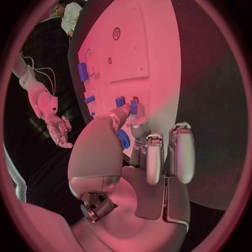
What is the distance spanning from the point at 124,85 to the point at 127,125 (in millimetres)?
88

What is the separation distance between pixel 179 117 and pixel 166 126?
31mm

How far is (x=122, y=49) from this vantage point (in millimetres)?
110

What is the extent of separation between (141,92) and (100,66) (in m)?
0.152

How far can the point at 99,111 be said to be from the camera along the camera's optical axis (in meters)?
0.274

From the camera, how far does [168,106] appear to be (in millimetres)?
112

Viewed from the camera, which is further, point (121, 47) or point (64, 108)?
point (64, 108)

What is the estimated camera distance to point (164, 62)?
3.29 inches

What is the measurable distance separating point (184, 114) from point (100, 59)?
22.5 cm

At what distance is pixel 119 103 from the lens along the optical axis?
15.2 centimetres

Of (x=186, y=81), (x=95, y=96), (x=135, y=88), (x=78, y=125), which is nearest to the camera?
(x=186, y=81)

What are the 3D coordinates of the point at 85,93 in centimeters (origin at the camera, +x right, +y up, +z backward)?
(-20.7, 13.0, -30.5)

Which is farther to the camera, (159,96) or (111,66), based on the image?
(111,66)

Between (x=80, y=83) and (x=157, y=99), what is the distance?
17.56 inches

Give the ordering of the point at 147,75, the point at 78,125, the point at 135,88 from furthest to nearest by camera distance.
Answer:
the point at 78,125
the point at 135,88
the point at 147,75

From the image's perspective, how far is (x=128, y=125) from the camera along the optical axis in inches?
7.76

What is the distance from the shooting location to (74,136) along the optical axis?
1.129 m

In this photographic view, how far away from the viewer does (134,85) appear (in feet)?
0.449

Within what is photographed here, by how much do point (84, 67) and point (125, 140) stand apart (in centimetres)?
27.3

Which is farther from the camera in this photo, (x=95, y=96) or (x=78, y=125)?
(x=78, y=125)

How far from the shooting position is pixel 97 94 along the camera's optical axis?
0.236 m

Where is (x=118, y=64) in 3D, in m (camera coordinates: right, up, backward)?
(-0.019, 0.107, -0.130)

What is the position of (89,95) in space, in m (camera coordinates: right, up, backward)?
(-0.165, 0.108, -0.279)
